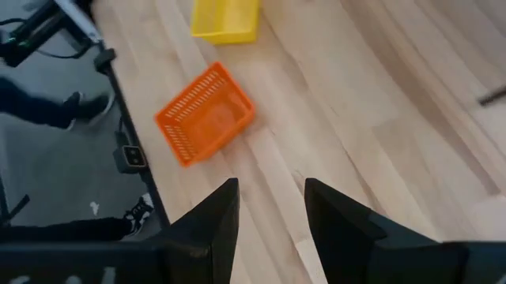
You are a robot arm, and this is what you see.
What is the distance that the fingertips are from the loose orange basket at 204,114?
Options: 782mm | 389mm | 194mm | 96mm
389mm
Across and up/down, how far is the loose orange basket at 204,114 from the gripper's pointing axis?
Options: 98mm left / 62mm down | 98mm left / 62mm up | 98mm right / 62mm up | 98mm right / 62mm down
98mm left / 62mm down
